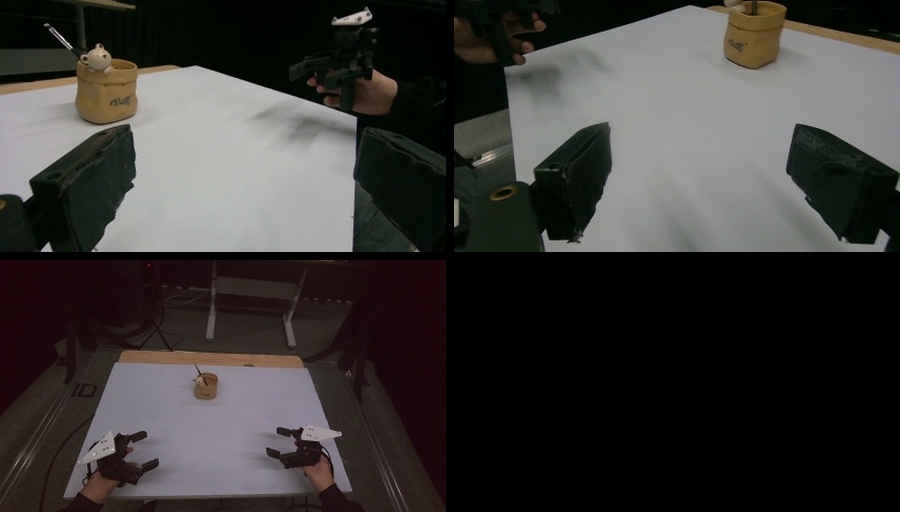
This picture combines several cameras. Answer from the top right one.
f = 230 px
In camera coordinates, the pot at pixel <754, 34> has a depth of 31.1 cm.
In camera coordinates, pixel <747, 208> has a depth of 18.1 cm.
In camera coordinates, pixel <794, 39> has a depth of 40.9 cm.
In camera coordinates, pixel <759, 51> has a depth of 32.5 cm.
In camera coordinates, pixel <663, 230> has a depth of 17.6 cm.
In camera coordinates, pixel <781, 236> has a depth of 16.2 cm.
